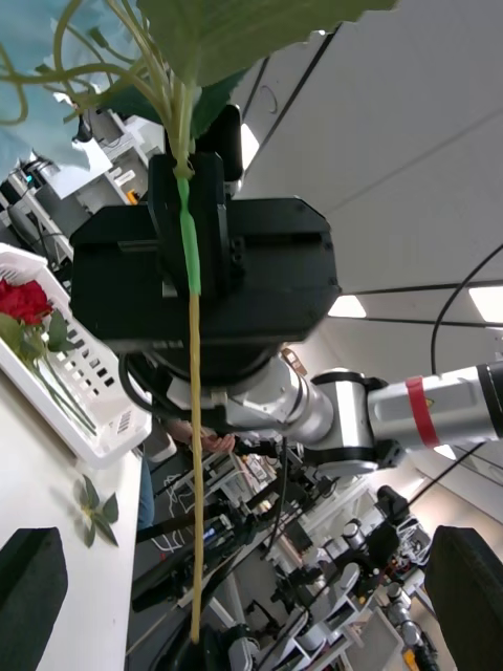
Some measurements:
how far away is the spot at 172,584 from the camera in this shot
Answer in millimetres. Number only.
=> 1105
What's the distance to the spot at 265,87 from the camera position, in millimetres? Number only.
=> 3568
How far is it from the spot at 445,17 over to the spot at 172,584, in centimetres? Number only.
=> 262
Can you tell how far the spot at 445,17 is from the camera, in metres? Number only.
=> 1.94
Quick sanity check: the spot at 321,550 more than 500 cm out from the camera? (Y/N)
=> N
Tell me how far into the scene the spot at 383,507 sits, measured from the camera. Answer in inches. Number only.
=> 81
